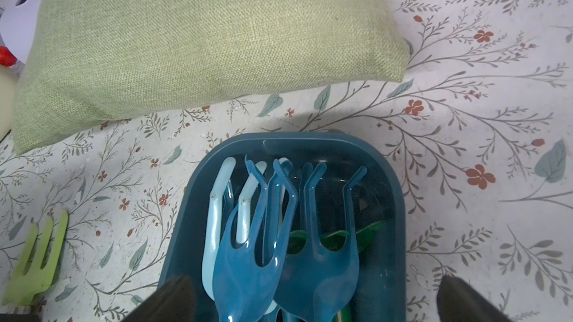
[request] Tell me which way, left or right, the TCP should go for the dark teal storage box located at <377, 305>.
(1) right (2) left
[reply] 1
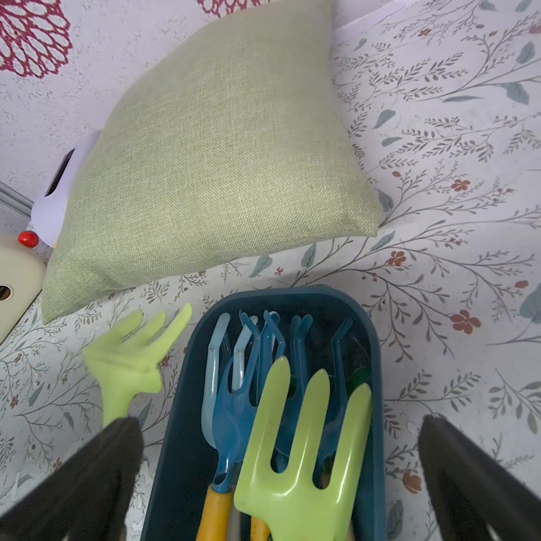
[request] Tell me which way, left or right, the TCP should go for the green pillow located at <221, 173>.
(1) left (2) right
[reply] 1
